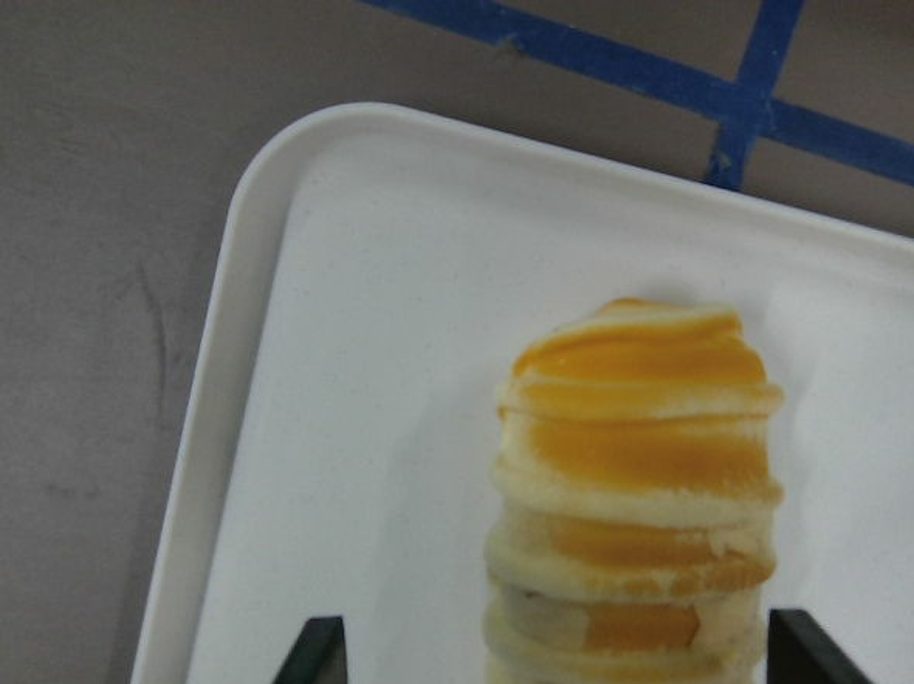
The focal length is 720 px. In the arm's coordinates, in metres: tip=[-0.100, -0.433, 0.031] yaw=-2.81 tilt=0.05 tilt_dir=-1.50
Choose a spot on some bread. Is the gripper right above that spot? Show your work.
Bread: at (635, 528)
Going straight down, the gripper lands at: (552, 632)
Gap right in the image ≈ 0.017 m
Gap up in the image ≈ 0.026 m
Image right, in the arm's axes = (cos(yaw), sin(yaw)) = (cos(-2.81), sin(-2.81)) = (-0.946, -0.326)
Image up, in the arm's axes = (-sin(yaw), cos(yaw)) = (0.326, -0.946)
Move = gap right × image right + gap up × image up = 0.017 × (-0.946, -0.326) + 0.026 × (0.326, -0.946) = (-0.008, -0.030) m
Target = tip + move = (-0.100, -0.433) + (-0.008, -0.030) = (-0.108, -0.463) m
Length of the move = √((-0.008)² + (-0.030)²) = 0.031 m
Lined up (within 0.02 m)? 0.031 ≥ 0.02, so no
